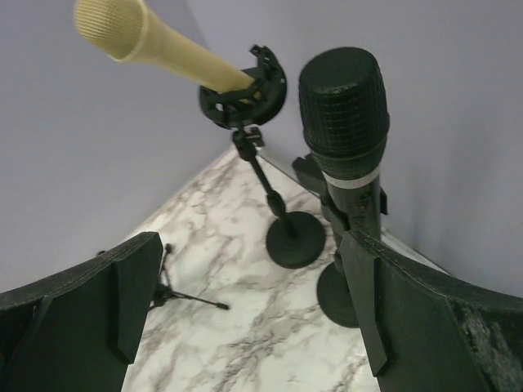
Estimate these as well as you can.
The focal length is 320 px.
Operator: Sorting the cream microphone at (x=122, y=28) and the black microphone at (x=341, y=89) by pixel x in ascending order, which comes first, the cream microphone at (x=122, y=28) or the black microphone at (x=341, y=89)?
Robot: the cream microphone
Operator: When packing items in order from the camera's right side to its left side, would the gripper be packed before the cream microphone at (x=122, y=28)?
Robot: yes
